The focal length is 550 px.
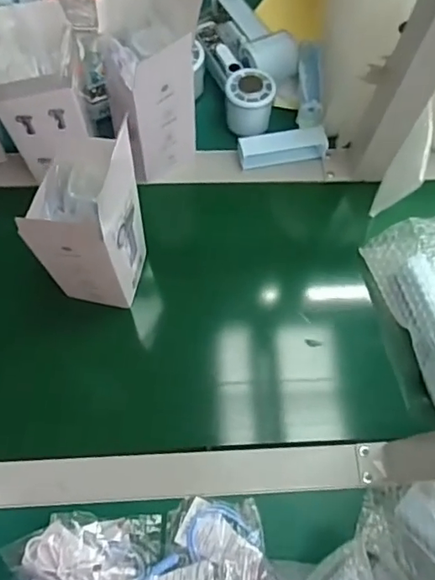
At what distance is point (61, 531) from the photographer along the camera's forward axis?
0.50 metres

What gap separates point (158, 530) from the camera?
20.31 inches

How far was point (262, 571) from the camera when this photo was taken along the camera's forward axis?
0.50m

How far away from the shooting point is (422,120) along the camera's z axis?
0.55 m

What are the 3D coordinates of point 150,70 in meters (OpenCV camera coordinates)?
(-0.059, -0.195, 0.489)

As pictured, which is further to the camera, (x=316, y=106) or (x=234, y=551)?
(x=316, y=106)

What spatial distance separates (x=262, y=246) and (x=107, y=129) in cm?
40.7

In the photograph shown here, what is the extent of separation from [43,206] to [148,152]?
15.5cm

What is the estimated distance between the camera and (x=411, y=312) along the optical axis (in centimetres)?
56.6

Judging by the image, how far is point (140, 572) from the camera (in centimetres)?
49.9

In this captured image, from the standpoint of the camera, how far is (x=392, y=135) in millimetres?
570

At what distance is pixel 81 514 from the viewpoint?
504 mm

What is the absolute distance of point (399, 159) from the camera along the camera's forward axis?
0.59 metres

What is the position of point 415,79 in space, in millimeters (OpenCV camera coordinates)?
(179, -191, 495)

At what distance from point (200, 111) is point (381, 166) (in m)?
0.24

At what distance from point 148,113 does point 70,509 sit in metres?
0.38

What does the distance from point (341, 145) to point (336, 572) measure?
18.02 inches

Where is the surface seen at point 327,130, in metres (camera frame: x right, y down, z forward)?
(0.130, -0.189, 0.648)

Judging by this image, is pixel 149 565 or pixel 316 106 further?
pixel 316 106

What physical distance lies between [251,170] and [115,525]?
1.363 feet

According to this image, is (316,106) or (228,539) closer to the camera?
(228,539)
